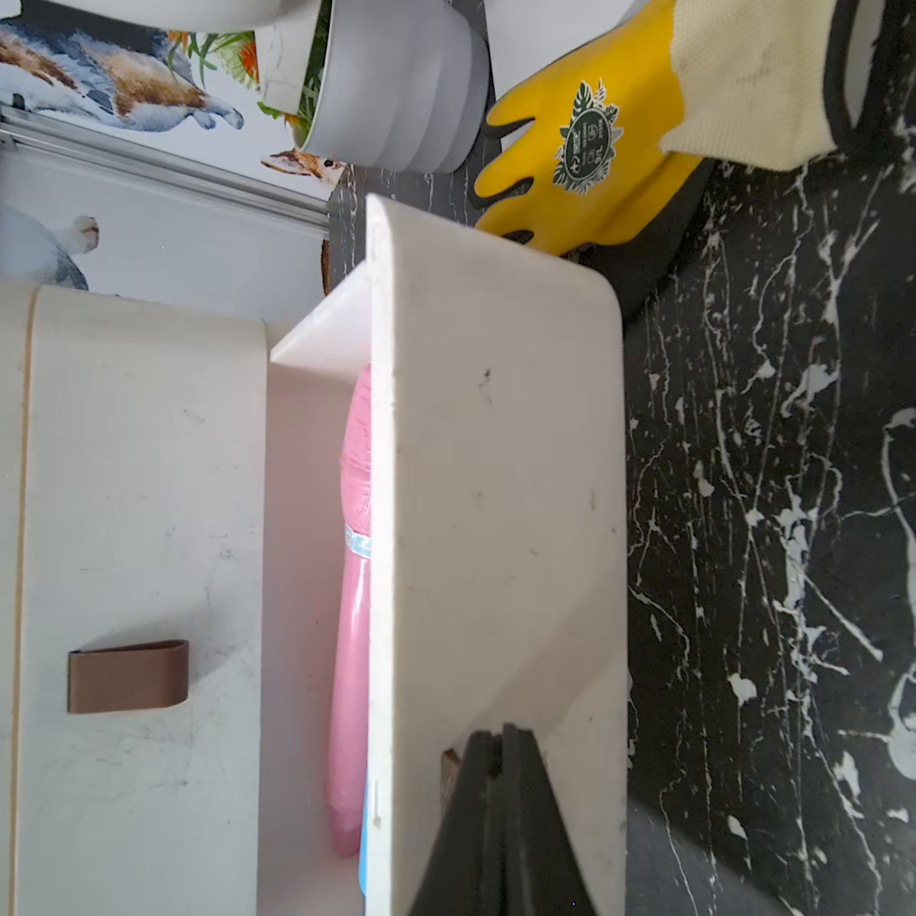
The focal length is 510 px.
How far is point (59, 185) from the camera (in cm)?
64.3
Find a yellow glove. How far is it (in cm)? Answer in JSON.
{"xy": [605, 103], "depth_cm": 23.2}
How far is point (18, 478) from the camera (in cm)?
18.2
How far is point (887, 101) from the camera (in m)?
0.163
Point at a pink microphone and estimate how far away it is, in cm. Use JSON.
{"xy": [351, 662], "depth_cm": 23.1}
